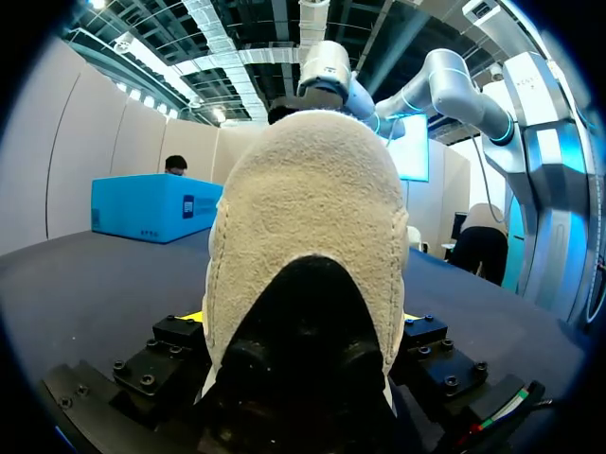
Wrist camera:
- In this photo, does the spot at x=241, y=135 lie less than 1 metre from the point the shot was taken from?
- No.
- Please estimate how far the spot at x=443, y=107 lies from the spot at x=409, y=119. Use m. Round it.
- I get 1.5 metres.
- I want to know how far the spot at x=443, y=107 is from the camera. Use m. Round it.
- Around 0.3 metres.
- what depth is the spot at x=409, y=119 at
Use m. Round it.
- 1.4 metres, roughly.
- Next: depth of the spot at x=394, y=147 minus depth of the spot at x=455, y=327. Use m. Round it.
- By about 1.5 metres.
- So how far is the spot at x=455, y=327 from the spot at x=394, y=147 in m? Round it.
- ~1.8 metres
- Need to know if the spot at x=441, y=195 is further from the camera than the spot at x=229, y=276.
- Yes.
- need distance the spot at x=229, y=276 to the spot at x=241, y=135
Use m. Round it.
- About 2.8 metres apart.
